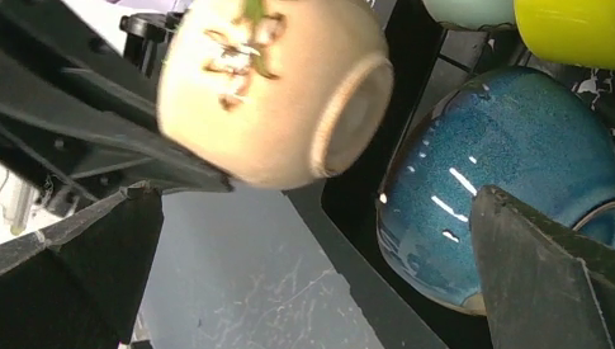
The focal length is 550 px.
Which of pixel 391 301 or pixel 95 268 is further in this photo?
pixel 391 301

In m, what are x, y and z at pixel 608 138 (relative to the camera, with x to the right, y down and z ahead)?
(0.130, -0.015, 0.228)

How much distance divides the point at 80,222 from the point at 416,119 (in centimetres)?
29.9

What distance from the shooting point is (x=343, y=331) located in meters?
0.464

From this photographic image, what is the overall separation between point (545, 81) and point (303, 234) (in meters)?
0.316

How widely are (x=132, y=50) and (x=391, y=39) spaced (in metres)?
0.255

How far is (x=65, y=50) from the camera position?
235 mm

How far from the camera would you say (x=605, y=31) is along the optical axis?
202mm

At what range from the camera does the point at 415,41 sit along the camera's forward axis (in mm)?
346

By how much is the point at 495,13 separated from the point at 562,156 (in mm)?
84

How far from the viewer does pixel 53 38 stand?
23.3 centimetres

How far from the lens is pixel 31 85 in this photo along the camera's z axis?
0.743ft

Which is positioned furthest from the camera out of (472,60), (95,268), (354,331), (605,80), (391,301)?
(354,331)

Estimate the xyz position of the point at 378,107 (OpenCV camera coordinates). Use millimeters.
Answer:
(32, -30, 241)

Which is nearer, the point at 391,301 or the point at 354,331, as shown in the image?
the point at 391,301

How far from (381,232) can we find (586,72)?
0.510ft

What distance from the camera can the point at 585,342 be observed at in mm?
81

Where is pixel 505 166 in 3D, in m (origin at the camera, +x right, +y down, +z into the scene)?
(0.078, -0.003, 0.213)

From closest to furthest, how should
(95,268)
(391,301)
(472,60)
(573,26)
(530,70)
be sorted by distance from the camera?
(95,268), (573,26), (530,70), (472,60), (391,301)

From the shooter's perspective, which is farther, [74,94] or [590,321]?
[74,94]

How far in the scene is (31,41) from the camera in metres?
0.232

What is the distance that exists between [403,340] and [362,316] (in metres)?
0.048

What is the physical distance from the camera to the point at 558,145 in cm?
21.4
